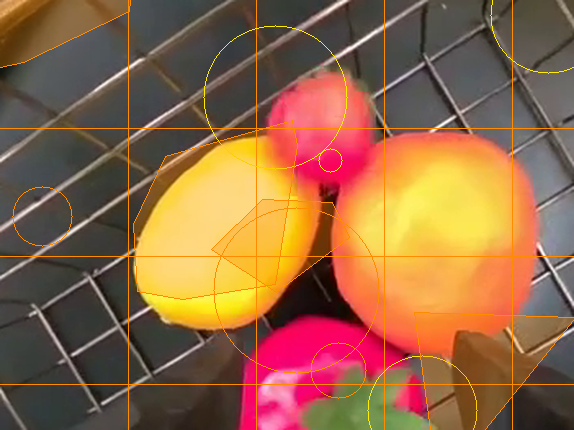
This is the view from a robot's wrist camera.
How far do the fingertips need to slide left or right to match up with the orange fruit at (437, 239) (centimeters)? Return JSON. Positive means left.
{"left_cm": -3.0}
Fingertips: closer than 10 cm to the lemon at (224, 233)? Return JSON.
{"answer": true}
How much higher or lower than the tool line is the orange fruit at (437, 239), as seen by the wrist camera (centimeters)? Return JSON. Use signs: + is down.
{"down_cm": -0.8}
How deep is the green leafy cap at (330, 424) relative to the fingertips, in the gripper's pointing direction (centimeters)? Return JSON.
{"answer_cm": 4.1}
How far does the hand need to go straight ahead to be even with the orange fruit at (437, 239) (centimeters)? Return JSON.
{"answer_cm": 5.3}
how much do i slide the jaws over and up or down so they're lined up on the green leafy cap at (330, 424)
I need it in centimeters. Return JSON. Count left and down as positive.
{"left_cm": 0.1, "down_cm": 4.9}
